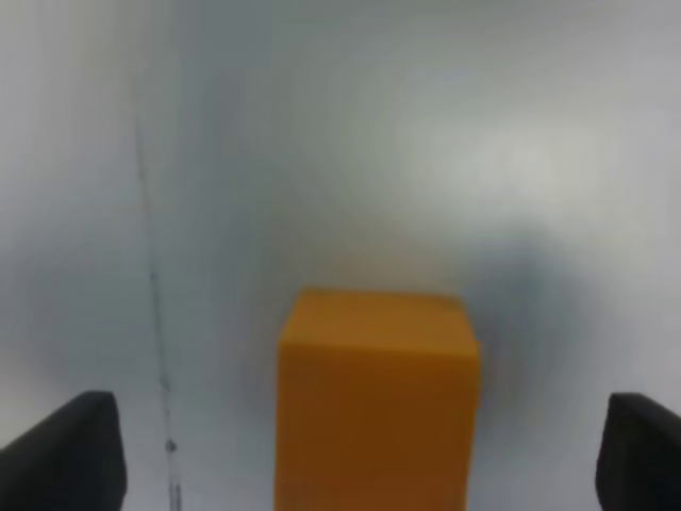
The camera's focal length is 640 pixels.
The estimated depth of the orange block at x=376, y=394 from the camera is 0.129m.
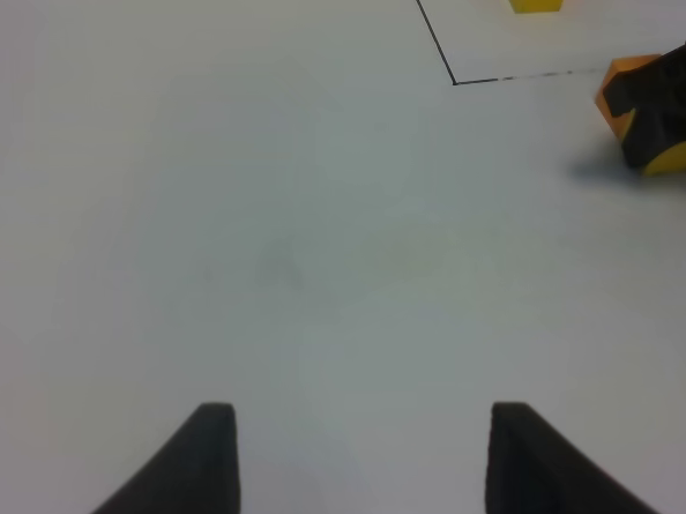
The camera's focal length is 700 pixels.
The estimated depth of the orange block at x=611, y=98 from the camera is 0.462m.
